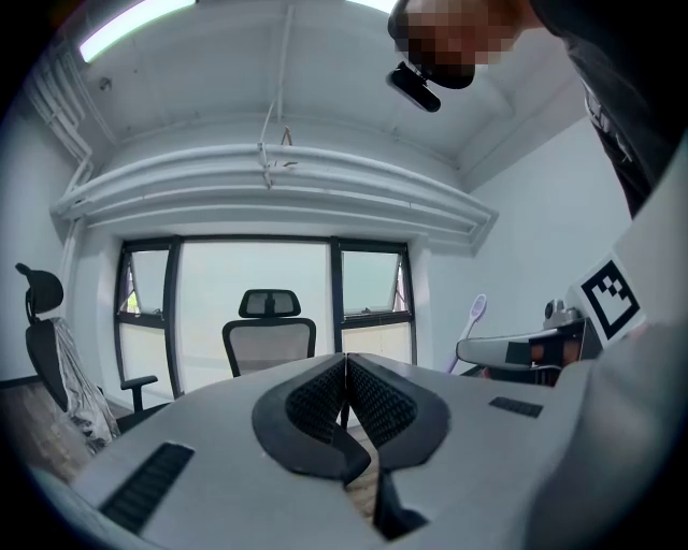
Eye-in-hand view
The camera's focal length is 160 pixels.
Camera distance of the surface at x=358, y=126?
[1] 1.0 metres [2] 4.2 metres [3] 1.6 metres [4] 2.6 metres
[3] 1.6 metres
Between the surface at x=448, y=172 and the surface at x=315, y=305, which is further from where the shot was taken?
[1] the surface at x=315, y=305 [2] the surface at x=448, y=172
[2] the surface at x=448, y=172
Depth to the surface at x=306, y=164, please.
[1] 1.1 metres [2] 1.5 metres
[1] 1.1 metres
Looking at this photo, what's the depth of the surface at x=297, y=130?
[1] 1.4 metres [2] 0.9 metres
[1] 1.4 metres
How distant is the surface at x=315, y=305 from the surface at x=312, y=278? Roughly is fine.
0.3 metres.
I'd like the distance from the camera to the surface at x=312, y=278.
[1] 2.4 metres [2] 1.6 metres
[2] 1.6 metres
Work out how far the surface at x=220, y=203 is from the camera's viewpoint.
[1] 0.7 metres [2] 1.2 metres
[2] 1.2 metres
how far is the surface at x=306, y=164 from the surface at x=448, y=172 in real life
[1] 1.0 metres [2] 2.2 metres
[2] 2.2 metres
